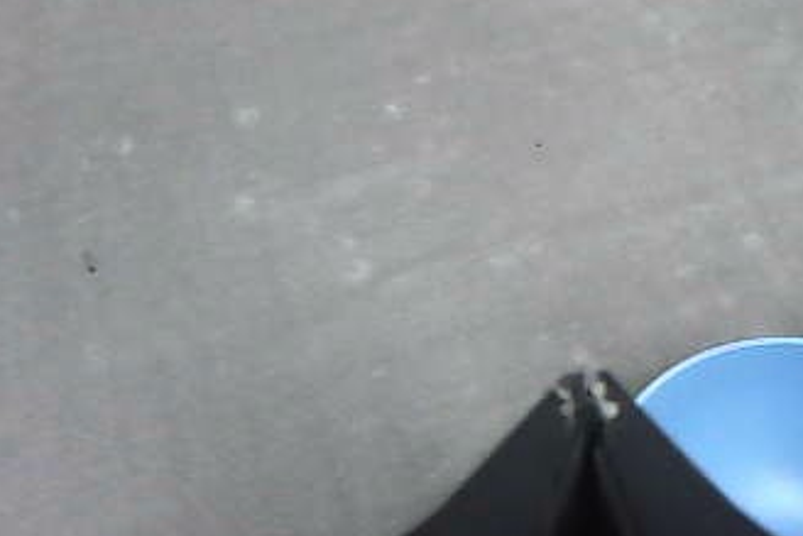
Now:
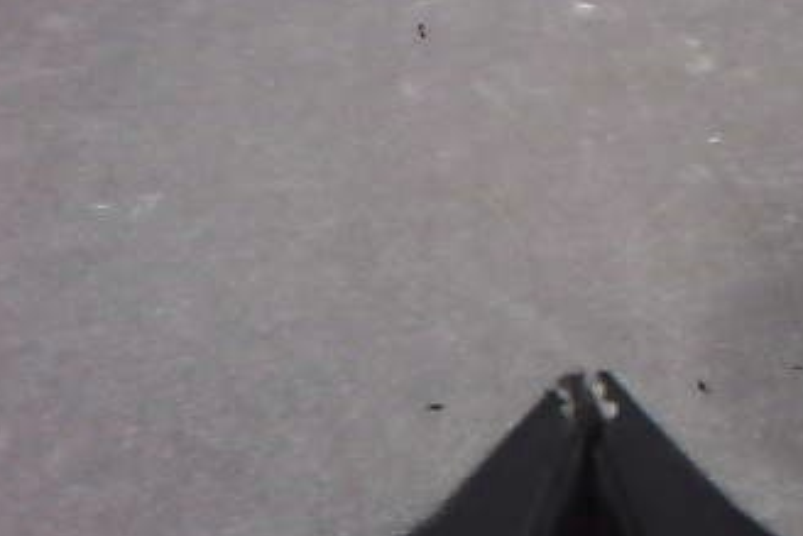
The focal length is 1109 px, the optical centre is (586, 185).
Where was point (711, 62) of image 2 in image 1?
[368, 268]
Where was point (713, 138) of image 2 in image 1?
[378, 372]
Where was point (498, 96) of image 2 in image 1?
[180, 348]
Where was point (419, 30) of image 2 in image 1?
[87, 262]
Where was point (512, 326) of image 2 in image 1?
out of view
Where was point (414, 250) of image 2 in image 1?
out of view
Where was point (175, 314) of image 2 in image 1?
out of view
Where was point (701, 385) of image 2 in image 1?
out of view
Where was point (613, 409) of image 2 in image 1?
on the gripper
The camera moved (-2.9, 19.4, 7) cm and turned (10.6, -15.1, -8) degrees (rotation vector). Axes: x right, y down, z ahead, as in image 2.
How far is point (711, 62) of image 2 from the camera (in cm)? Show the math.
Same point in image 1: (368, 268)
Lens distortion: small
Without the rotation = (368, 268) rotated by (-10.6, 15.1, 8) degrees = (637, 465)
Disparity in y = 465 - 62 = 403 px
Pixels from centre = 465 - 185 = 280 px
Depth = (focal length · move down - pixels from centre · move ahead) / disparity = (1109 · 19.4 - 280 · 7) / 403 = (21514.6 - 1960) / 403 = 19554.6 / 403 = 48.5 cm
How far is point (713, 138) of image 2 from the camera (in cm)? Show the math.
Same point in image 1: (378, 372)
Lens distortion: small
Without the rotation = (378, 372) rotated by (-10.6, 15.1, 8) degrees = (630, 576)
Disparity in y = 576 - 138 = 438 px
Pixels from centre = 576 - 185 = 391 px
Depth = (focal length · move down - pixels from centre · move ahead) / disparity = (1109 · 19.4 - 391 · 7) / 438 = (21514.6 - 2737) / 438 = 18777.6 / 438 = 42.9 cm
